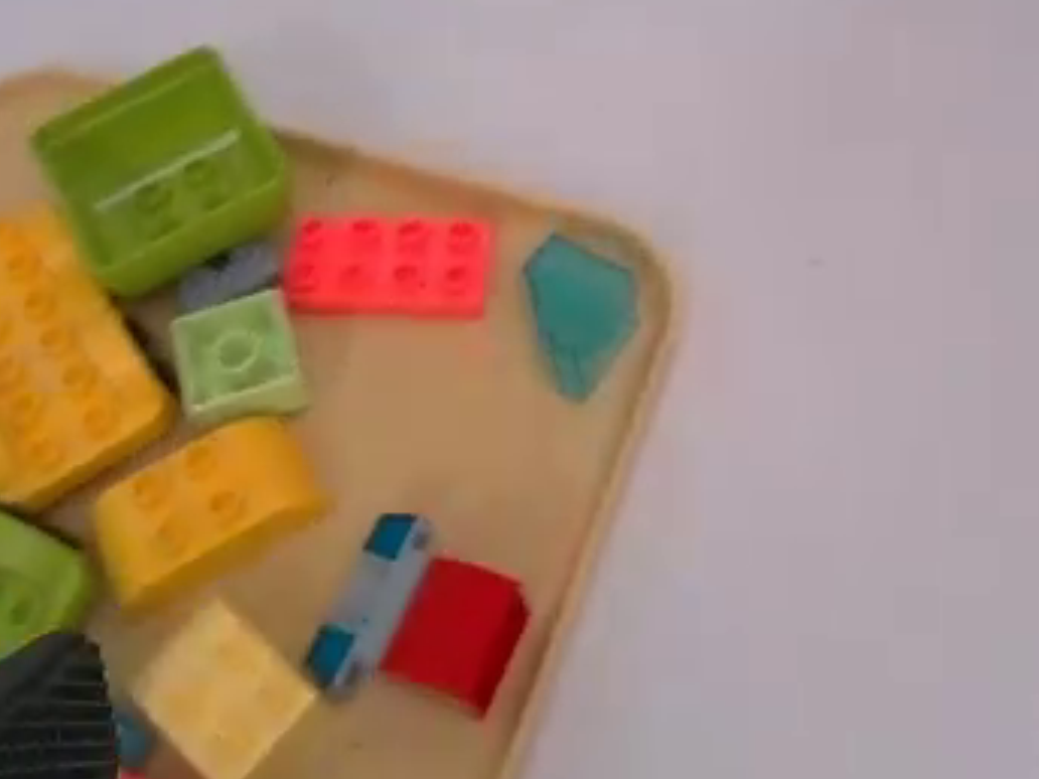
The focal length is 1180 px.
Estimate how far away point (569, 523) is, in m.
0.338
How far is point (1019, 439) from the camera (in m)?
0.342
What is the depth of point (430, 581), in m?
0.311
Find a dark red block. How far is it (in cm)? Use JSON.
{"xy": [457, 632], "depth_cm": 29.7}
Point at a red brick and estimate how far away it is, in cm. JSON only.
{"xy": [391, 264], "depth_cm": 37.3}
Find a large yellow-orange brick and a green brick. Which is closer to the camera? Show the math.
Large yellow-orange brick: pixel (46, 366), depth: about 34.9 cm
Green brick: pixel (167, 170), depth: about 38.6 cm
Compare the depths: 34.9 < 38.6
Closer: large yellow-orange brick
